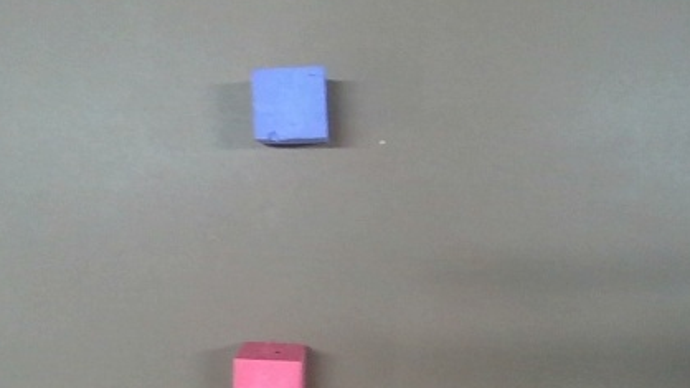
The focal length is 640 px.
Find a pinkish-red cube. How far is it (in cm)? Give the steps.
Pixel: (268, 369)
Edge pixels: (233, 383), (302, 383)
Size in the image = 302 - 233 = 69 px
Real size ≈ 6.2 cm
Depth = focal length · real size / size in the image = 640 · 6.2 / 69 = 57.5 cm
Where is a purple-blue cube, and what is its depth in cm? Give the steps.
Pixel: (289, 96)
Edge pixels: (288, 68), (291, 144)
Size in the image = √((291 - 288)² + (144 - 68)²) = 76 px
Real size ≈ 6.2 cm
Depth = focal length · real size / size in the image = 640 · 6.2 / 76 = 52.2 cm
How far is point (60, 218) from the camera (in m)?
0.607
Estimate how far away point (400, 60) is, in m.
0.585
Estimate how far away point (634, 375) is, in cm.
62.4
